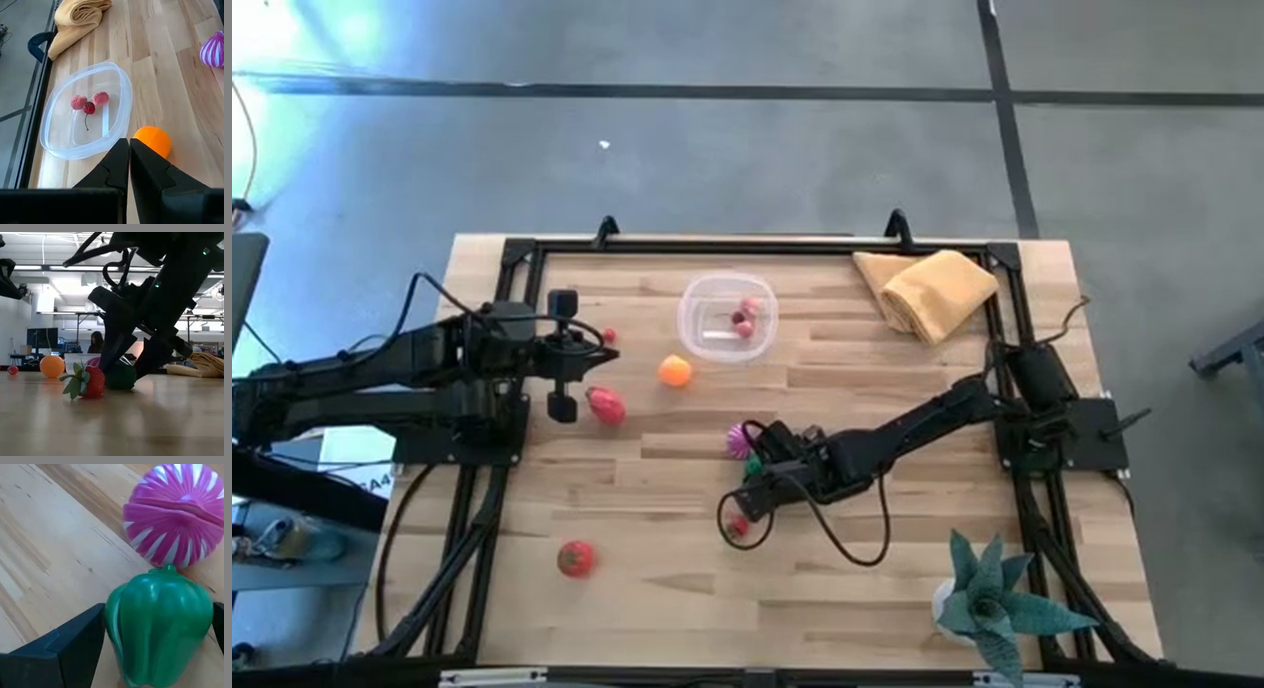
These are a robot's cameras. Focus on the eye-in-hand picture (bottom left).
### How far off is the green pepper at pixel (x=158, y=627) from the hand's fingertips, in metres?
0.029 m

